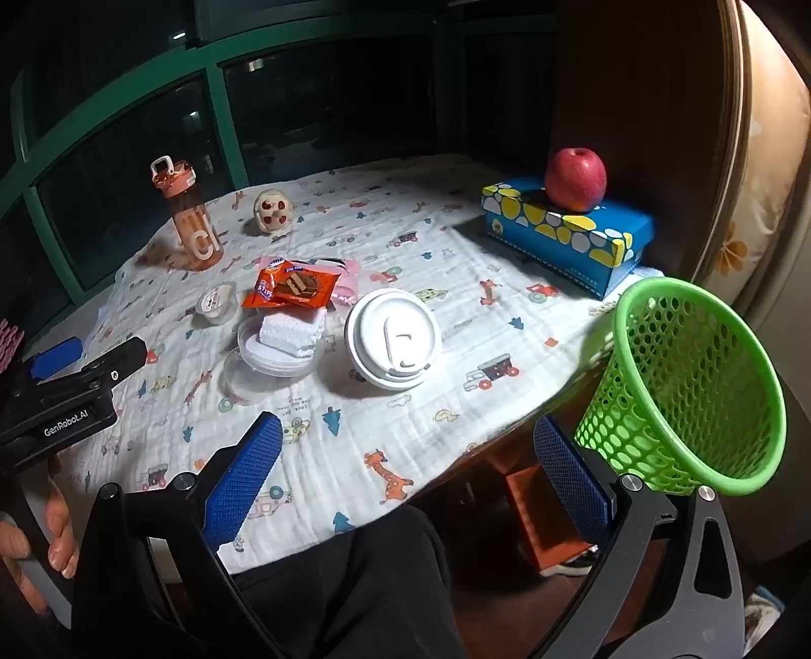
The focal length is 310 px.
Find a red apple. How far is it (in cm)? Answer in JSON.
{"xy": [576, 178], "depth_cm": 29.9}
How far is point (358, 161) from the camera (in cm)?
77.7
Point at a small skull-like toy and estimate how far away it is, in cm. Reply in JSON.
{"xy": [274, 211], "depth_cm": 52.5}
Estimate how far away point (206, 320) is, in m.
0.39
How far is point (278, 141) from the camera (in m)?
0.64
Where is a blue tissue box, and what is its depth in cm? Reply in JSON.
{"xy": [568, 233], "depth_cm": 32.8}
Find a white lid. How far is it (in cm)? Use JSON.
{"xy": [393, 337], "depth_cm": 26.7}
